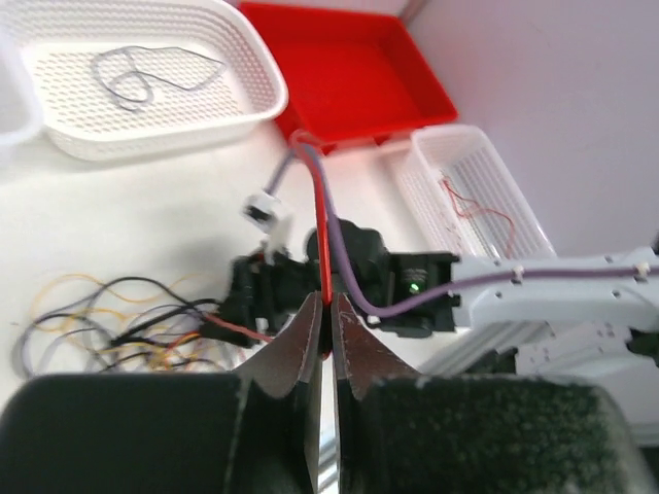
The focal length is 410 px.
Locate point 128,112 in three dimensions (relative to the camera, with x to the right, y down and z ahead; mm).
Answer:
(-292, -202, 575)

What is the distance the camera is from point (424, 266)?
40.6 cm

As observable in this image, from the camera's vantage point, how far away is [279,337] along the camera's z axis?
0.324 ft

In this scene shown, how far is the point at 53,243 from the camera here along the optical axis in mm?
466

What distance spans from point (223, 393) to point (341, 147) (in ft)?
2.383

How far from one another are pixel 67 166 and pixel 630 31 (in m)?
0.876

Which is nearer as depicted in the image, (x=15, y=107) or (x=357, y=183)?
(x=15, y=107)

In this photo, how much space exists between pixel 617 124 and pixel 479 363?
1.597 ft

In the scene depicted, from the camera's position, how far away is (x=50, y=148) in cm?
50.5

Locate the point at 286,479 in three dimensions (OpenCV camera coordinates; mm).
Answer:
(-7, 36, 64)

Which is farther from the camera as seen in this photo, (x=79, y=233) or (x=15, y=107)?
(x=79, y=233)

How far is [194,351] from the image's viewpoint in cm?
49.7

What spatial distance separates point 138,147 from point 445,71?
0.705 meters

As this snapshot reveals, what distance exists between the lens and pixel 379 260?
0.361 m

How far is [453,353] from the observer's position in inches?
27.88

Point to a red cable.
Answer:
(321, 225)

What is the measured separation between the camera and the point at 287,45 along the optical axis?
81.0 cm

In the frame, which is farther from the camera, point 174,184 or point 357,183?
point 357,183
